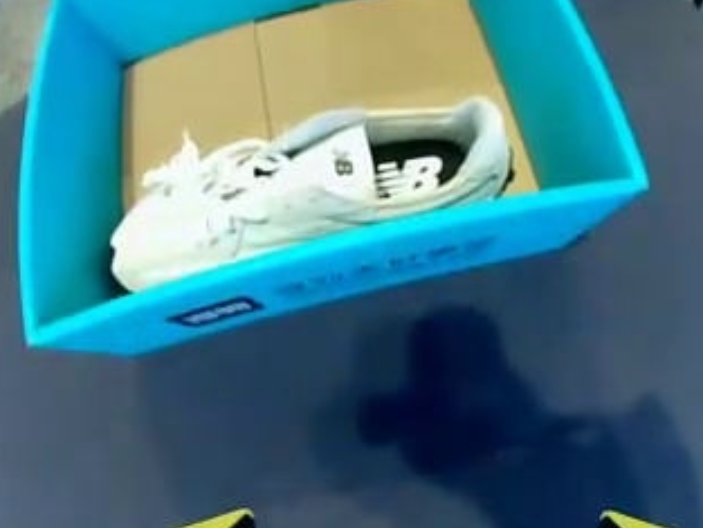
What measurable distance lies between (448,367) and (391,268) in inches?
3.98

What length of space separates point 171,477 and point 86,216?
21.8 centimetres

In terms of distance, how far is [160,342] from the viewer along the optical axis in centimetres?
34.4

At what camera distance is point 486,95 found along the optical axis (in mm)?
394

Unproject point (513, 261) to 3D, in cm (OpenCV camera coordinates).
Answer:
(12.9, -0.4, 36.4)

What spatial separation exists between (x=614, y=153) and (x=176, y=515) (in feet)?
1.373

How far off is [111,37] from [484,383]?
0.465m

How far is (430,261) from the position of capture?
30.9 centimetres

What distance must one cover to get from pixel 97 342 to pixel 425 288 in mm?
244

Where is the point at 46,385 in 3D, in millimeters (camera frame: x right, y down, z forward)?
(-293, 96, 369)

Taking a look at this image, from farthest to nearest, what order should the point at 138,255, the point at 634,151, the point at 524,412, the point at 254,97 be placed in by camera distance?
1. the point at 254,97
2. the point at 524,412
3. the point at 138,255
4. the point at 634,151

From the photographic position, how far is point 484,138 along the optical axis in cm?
25.9

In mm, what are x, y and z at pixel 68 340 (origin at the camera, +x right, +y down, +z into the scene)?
(-172, 37, 246)

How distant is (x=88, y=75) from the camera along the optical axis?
351mm

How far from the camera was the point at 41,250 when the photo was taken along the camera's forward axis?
260mm

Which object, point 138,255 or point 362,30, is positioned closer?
point 138,255

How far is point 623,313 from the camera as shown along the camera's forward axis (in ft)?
1.143

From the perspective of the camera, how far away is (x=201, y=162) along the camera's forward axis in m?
0.294

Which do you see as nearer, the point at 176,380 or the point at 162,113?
the point at 176,380

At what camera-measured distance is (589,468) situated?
32.1cm

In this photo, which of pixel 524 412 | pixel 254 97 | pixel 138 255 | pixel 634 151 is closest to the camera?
pixel 634 151

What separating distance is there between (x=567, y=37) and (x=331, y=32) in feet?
0.754

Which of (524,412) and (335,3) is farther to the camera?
(335,3)
